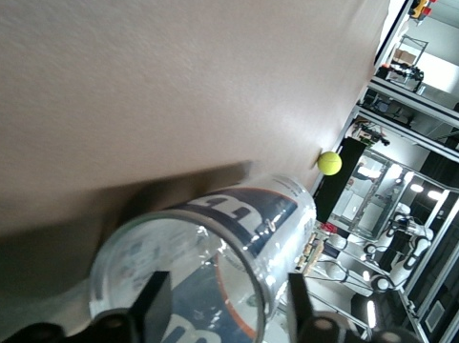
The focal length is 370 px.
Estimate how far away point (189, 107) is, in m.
0.16
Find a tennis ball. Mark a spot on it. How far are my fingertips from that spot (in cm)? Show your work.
Where the fingertips would meet: at (228, 304), depth ≈ 16.4 cm
Tennis ball: at (328, 163), depth ≈ 103.6 cm
Ahead = object depth − fingertip depth = 103.6 − 16.4 = 87.2 cm
Right of the fingertips ≈ 22.5 cm
Down from the fingertips ≈ -6.7 cm
Distance = √(ahead² + right² + down²) = √(87.2² + 22.5² + (-6.7)²) = 90.3 cm
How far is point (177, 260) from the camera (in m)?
0.19
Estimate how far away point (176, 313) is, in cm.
17.3
